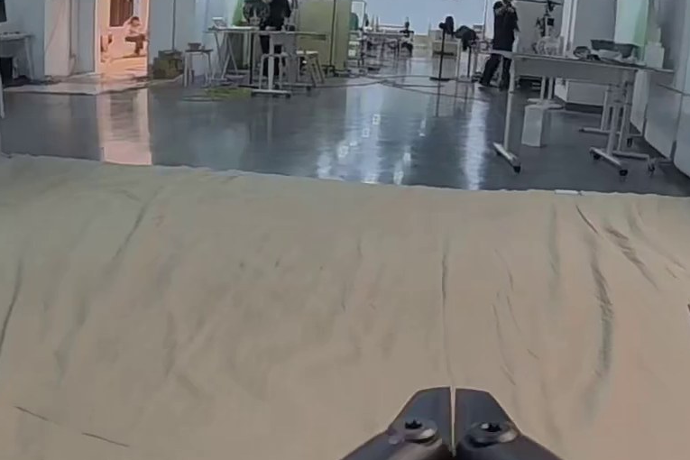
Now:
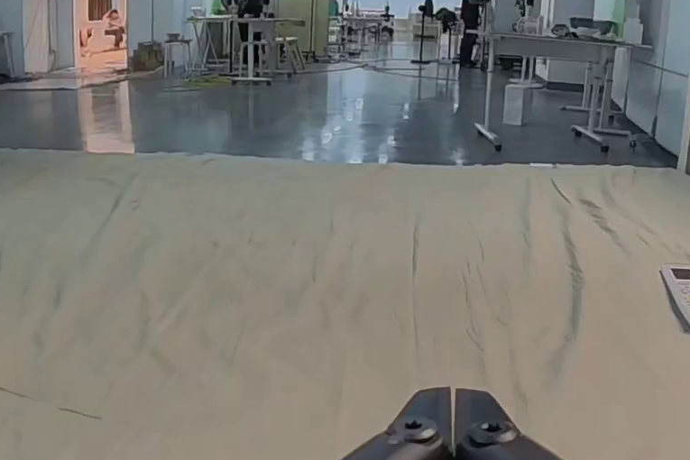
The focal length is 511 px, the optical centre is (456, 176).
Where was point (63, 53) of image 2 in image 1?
[83, 58]
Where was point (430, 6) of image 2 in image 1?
[450, 24]
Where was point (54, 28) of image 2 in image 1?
[75, 32]
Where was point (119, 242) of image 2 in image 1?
[143, 259]
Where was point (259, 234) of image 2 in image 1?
[286, 257]
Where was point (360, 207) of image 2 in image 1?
[387, 231]
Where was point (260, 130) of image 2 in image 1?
[277, 143]
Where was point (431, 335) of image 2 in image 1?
[463, 367]
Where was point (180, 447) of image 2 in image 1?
out of view
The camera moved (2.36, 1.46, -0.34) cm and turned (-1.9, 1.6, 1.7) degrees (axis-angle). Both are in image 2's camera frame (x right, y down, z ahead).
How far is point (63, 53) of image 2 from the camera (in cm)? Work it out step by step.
Same point in image 1: (83, 58)
Lens distortion: too large to triangulate
Estimated depth ~ 597.4 cm
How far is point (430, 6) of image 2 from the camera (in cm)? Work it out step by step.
Same point in image 1: (450, 24)
Lens distortion: small
With the camera's turn undone = (450, 24) rotated by (1.9, -1.6, -1.7) degrees = (431, 6)
Disparity in x = 431 - 430 = 1 px, too small to triangulate
Estimated depth ~ 653.4 cm
